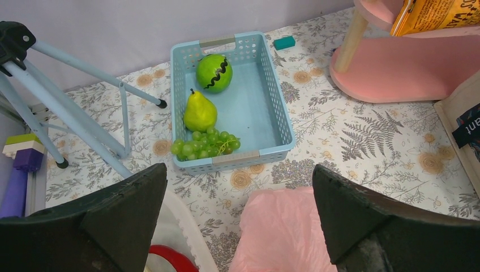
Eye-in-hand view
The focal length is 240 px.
Q1. Given the pear @ <200, 110> and the pink bag @ <284, 220>, which one is farther from the end-effector's fingertips? Answer in JSON.
A1. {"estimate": "pear"}

Q2. Destination is the pink bag @ <284, 220>. Moving the blue basket @ <254, 118> there: closer to the camera or farther from the camera? Answer in JSON.
A2. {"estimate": "closer"}

Q3. Would you say the claw sits to the right of the blue basket @ <254, 118>? Answer in JSON.
A3. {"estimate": false}

